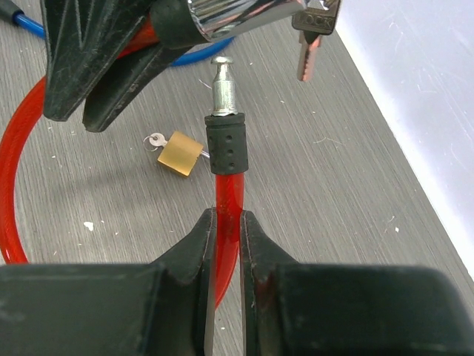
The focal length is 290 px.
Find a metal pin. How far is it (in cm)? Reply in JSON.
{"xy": [223, 83], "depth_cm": 12.6}
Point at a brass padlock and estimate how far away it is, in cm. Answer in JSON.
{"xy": [181, 151], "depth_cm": 33.8}
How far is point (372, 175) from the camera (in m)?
0.462
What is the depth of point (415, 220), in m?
0.460
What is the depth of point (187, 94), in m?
0.391
